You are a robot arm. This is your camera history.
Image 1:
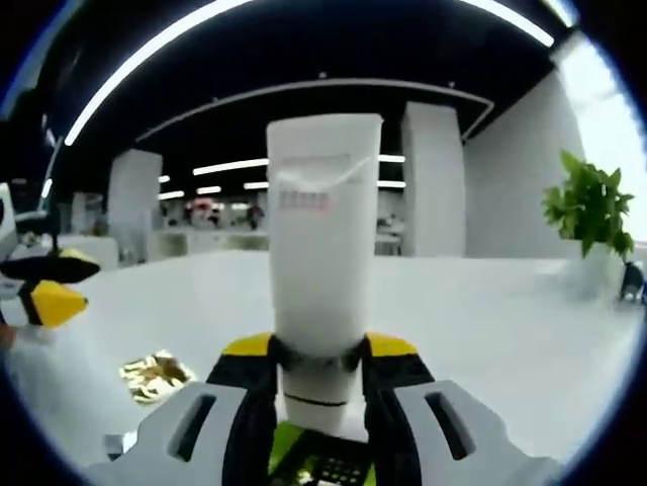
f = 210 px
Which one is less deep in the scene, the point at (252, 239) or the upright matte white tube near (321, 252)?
The upright matte white tube near (321, 252)

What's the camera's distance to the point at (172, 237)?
9.0 feet

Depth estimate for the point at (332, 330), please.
0.3 feet

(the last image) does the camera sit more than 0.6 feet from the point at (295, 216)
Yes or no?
No

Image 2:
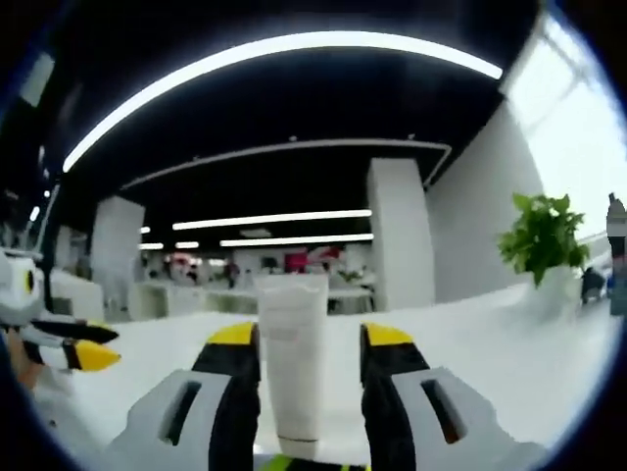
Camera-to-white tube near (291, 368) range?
0.4 feet

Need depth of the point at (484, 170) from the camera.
6.3 feet

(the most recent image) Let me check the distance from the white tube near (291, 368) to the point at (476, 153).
10.4 feet

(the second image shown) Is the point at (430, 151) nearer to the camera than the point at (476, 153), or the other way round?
The point at (476, 153)

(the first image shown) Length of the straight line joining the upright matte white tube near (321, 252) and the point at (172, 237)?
11.6 feet

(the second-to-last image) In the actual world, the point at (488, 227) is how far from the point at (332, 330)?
11.6 feet

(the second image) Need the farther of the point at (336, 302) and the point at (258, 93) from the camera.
The point at (336, 302)

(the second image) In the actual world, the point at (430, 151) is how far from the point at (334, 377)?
11.0 feet

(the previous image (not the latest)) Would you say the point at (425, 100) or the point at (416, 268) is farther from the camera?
The point at (425, 100)

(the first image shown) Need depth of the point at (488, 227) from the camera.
8.4 feet

